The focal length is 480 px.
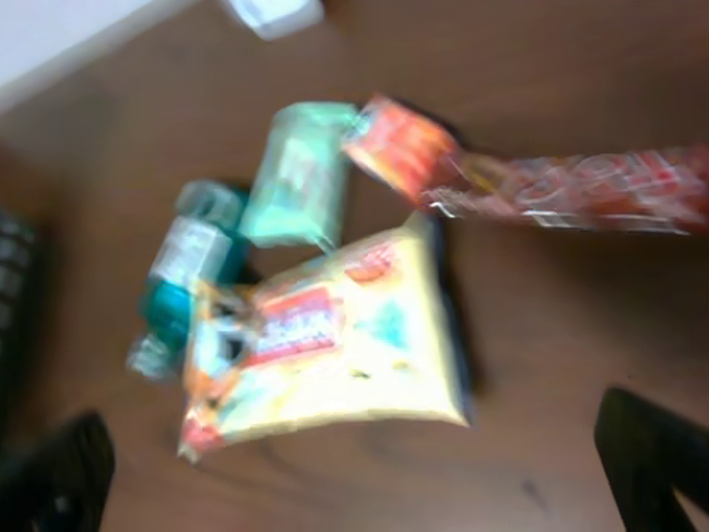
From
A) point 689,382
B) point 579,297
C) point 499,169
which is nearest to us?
point 689,382

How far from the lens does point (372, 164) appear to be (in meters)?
0.361

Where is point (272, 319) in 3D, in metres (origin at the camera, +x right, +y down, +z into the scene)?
(-0.056, 0.037, 0.328)

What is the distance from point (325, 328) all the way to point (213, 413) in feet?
0.353

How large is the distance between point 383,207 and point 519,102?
123 millimetres

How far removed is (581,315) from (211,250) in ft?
0.919

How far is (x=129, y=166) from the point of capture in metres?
0.556

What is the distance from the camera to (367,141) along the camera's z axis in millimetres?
367

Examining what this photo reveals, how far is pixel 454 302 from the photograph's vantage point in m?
0.323

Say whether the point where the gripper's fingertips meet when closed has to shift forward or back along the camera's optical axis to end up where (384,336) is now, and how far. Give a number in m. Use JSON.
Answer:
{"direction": "forward", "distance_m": 0.200}

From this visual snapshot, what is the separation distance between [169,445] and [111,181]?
1.090 ft

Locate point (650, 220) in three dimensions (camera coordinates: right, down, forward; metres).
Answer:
(0.171, -0.026, 0.280)

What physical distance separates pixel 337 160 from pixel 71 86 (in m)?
0.550

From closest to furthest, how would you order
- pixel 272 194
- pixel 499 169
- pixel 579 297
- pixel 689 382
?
pixel 689 382 < pixel 579 297 < pixel 499 169 < pixel 272 194

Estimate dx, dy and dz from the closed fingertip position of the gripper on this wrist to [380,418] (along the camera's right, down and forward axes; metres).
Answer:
(0.020, 0.067, 0.225)

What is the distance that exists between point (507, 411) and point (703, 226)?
15.1cm

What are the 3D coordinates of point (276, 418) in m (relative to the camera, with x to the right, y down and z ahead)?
(-0.054, 0.106, 0.332)

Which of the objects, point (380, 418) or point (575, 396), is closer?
point (575, 396)

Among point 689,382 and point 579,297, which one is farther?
point 579,297

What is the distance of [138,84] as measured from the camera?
607mm

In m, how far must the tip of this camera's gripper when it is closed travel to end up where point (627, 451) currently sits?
0.051

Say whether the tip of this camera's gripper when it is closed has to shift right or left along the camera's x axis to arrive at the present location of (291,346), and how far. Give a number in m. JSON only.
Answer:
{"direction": "left", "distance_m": 0.038}

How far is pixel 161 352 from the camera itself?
0.398 m

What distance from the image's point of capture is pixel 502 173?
0.328 meters

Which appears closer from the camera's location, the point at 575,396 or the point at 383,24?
the point at 575,396

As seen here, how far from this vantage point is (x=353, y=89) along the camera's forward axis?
42.7cm

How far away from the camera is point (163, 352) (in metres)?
0.399
